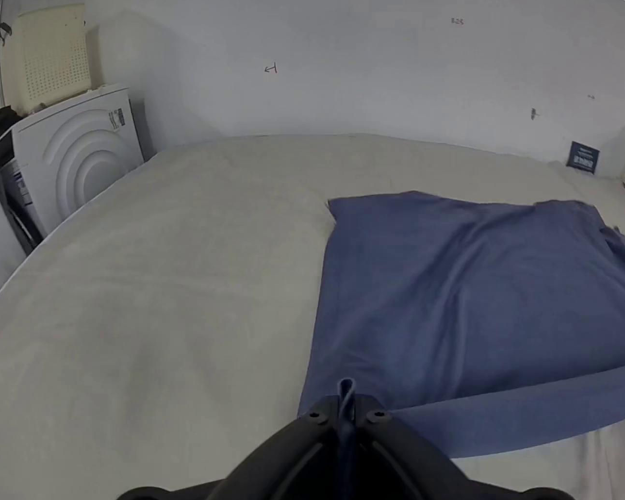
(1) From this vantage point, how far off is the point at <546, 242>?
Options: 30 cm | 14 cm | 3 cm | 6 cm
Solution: 30 cm
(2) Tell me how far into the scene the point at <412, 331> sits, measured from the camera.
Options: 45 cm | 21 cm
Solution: 21 cm
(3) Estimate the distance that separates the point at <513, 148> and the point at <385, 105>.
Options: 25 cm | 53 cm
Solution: 53 cm
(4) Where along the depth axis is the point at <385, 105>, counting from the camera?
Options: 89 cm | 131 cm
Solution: 89 cm
